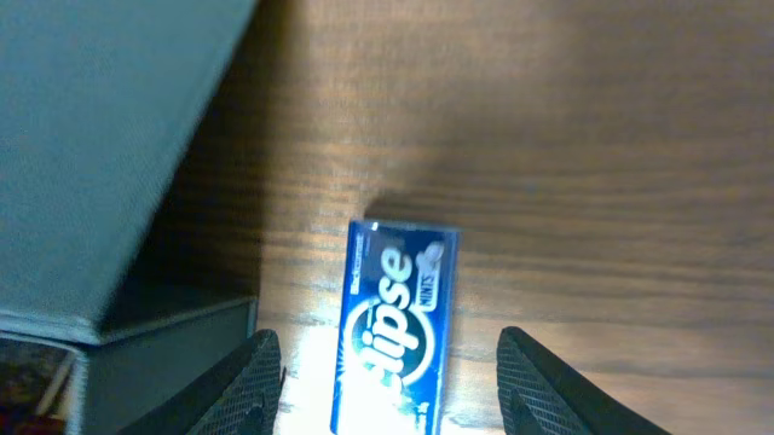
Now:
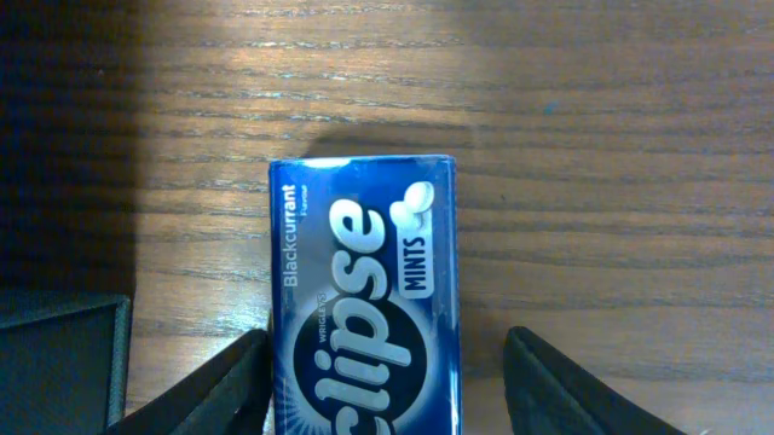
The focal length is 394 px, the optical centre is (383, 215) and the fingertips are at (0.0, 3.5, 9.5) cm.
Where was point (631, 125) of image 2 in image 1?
[585, 201]
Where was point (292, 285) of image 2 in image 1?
[354, 294]
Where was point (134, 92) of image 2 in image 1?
[262, 168]
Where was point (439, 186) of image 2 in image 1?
[447, 248]
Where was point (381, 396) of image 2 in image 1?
[398, 363]
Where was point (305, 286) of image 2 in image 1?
[362, 295]
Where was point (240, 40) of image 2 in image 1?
[328, 138]
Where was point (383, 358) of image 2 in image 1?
[402, 342]
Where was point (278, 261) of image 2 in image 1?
[348, 279]
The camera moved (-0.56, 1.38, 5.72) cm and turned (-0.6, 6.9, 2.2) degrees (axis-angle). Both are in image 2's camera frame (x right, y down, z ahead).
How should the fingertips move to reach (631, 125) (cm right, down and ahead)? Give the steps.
In image 1: (585, 201)
Lens distortion: small
Without the rotation = (585, 201) rotated by (0.6, -6.9, -2.2) degrees = (528, 191)
Disparity in x = 528 - 631 = -103 px
Pixels from centre = 528 - 383 = 145 px
Depth = (focal length · move right - pixels from centre · move ahead) / disparity = (394 · (-0.56) - 145 · 5.72) / (-103) = (-220.64 - 829.4) / (-103) = -1050.04 / (-103) = 10.2 cm
Right of the camera = (x - centre x) · depth / focal length = (631 - 383) · 10.2 / 394 = 6.4 cm
Down from the camera = (y - centre y) · depth / focal length = (125 - 215) · 10.2 / 394 = -2.3 cm
From the fingertips = (right, down, depth) - fingertips = (6.4, -2.3, 10.2) - (0.0, 3.5, 9.5) = (6.4, -5.8, 0.7) cm
Between the fingers? no
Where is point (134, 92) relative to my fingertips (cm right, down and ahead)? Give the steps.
In image 1: (262, 168)
Lens distortion: small
Without the rotation = (262, 168) rotated by (0.6, -6.9, -2.2) degrees = (206, 167)
Disparity in y = 167 - 92 = 75 px
Pixels from centre = 167 - 215 = -48 px
Depth = (focal length · move down - pixels from centre · move ahead) / disparity = (394 · 1.38 - (-48) · 5.72) / 75 = (543.72 - (-274.56)) / 75 = 818.28 / 75 = 10.9 cm
Right of the camera = (x - centre x) · depth / focal length = (134 - 383) · 10.9 / 394 = -6.9 cm
Down from the camera = (y - centre y) · depth / focal length = (92 - 215) · 10.9 / 394 = -3.4 cm
From the fingertips = (right, down, depth) - fingertips = (-6.9, -3.4, 10.9) - (0.0, 3.5, 9.5) = (-6.9, -6.9, 1.4) cm
Between the fingers? no
